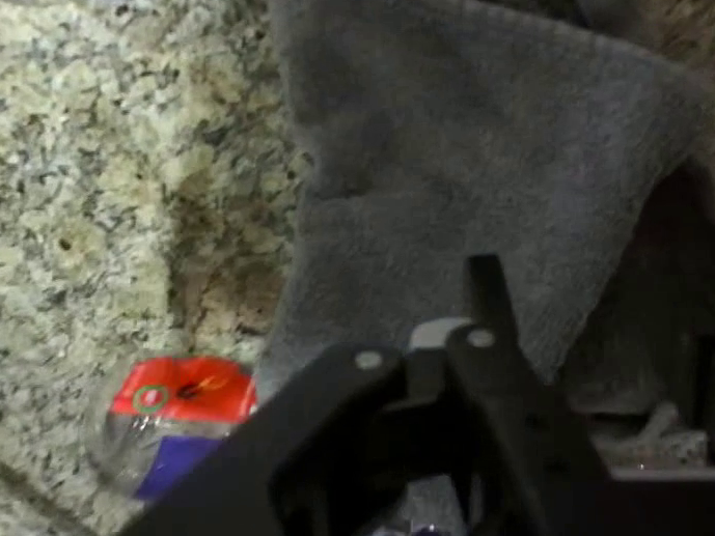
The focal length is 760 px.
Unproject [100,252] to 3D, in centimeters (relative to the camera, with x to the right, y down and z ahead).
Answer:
(-12.9, -0.8, 40.4)

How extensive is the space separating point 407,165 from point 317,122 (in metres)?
0.043

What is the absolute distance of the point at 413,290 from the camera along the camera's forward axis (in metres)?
0.314

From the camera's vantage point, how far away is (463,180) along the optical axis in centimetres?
31.2

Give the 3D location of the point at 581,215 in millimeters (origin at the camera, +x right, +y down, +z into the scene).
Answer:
(87, -20, 287)

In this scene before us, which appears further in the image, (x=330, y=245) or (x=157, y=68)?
(x=157, y=68)

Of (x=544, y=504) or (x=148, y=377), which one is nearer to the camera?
(x=544, y=504)

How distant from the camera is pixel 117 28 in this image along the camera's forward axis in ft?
1.148

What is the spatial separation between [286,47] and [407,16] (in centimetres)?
5.4

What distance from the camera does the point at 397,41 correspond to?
30.5cm

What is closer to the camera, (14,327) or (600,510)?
(600,510)

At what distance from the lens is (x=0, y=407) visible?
1.282 feet

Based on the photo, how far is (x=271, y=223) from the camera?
383 millimetres

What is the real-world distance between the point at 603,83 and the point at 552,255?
0.227ft

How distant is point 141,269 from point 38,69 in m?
0.106

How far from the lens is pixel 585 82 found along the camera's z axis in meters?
0.284

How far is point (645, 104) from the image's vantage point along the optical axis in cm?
27.5
